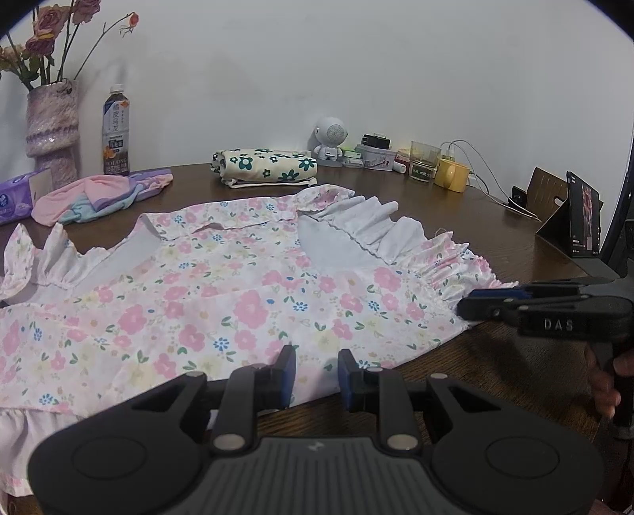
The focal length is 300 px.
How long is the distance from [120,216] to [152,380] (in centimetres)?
29.3

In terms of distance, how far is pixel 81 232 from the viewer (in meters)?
0.28

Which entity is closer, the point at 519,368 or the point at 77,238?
the point at 519,368

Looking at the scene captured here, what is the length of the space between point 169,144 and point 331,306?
619mm

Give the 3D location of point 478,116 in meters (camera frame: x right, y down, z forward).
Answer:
(0.663, -0.690, 0.917)

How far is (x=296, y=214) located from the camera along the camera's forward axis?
35.3 cm

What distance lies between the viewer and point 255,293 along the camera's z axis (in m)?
0.21

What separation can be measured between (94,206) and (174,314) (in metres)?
0.27

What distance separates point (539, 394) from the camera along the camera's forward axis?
0.536 feet

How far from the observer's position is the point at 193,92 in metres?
0.53

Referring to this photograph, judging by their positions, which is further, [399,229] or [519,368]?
[399,229]

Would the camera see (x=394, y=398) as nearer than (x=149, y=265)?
Yes

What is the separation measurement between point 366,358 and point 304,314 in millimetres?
54

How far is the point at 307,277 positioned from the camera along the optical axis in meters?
0.24

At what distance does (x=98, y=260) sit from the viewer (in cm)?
22.6

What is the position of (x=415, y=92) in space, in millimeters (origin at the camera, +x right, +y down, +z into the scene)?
(323, -629, 763)

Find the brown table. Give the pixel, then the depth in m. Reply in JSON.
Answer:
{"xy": [495, 234], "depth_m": 0.464}

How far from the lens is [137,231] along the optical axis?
287 mm
